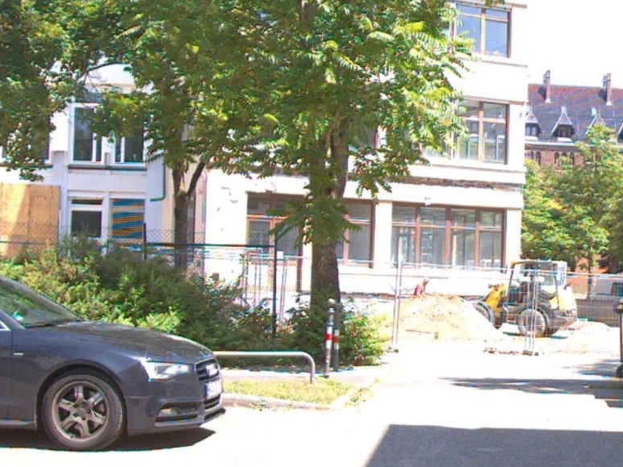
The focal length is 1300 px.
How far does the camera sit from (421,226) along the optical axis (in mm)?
51946

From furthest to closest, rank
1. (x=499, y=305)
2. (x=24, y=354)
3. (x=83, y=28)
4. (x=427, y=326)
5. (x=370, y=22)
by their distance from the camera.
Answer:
(x=499, y=305) → (x=427, y=326) → (x=83, y=28) → (x=370, y=22) → (x=24, y=354)

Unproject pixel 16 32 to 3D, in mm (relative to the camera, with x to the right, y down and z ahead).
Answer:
(-4698, -3086, 22053)

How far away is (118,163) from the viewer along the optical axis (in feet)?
179

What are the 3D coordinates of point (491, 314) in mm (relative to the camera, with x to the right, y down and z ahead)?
(6051, 2601, 43624)

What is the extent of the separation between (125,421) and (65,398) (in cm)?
56

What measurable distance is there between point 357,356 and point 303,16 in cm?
547

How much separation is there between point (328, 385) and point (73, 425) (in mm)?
6083

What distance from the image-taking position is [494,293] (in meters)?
44.1

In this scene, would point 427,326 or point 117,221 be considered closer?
point 427,326

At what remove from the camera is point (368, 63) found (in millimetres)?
20050

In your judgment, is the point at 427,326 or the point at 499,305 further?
the point at 499,305

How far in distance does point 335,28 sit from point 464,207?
33547 mm

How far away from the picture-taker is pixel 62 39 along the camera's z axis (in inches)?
848

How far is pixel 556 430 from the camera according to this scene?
40.7 feet

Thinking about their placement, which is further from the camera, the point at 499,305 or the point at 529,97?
the point at 529,97

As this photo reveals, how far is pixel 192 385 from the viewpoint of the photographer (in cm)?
1107

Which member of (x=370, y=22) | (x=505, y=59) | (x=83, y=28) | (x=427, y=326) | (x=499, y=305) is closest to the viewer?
(x=370, y=22)

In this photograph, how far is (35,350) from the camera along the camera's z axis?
1090 cm

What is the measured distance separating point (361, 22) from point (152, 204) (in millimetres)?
35747

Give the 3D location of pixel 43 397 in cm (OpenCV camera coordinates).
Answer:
(-215, 127, 1101)

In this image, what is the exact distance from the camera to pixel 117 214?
5472cm

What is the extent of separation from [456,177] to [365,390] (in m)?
36.1
